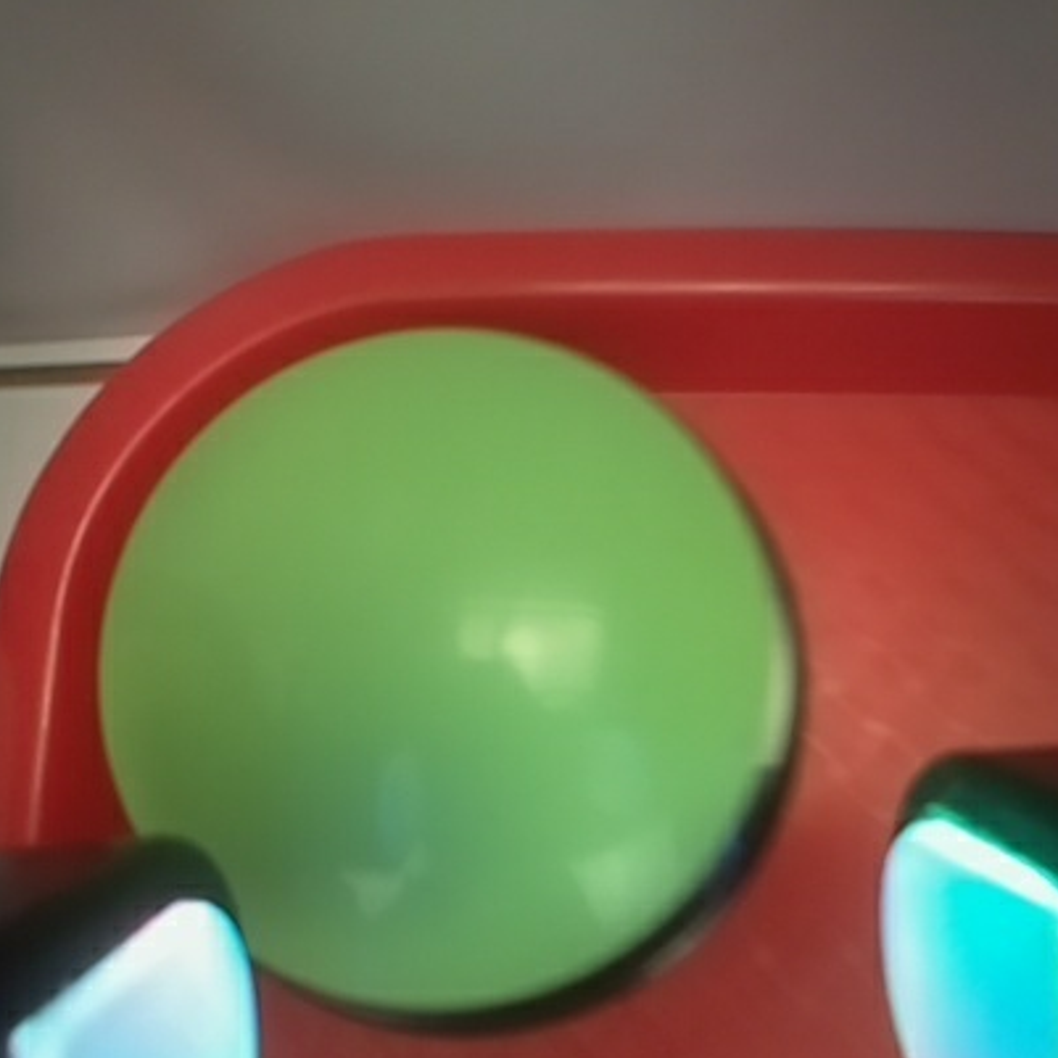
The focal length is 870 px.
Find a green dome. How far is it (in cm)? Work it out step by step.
Position in the image: (452, 660)
Endpoints: (215, 420), (684, 920)
Size in the image = sqrt((684 - 215)^2 + (920 - 420)^2) = 686 px
Real size ≈ 7.2 cm
Distance from the camera = focal length * real size / size in the image = 870 * 7.2 / 686 = 9.1 cm
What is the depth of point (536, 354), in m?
0.096
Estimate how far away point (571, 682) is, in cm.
8.5
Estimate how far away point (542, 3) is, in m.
0.090
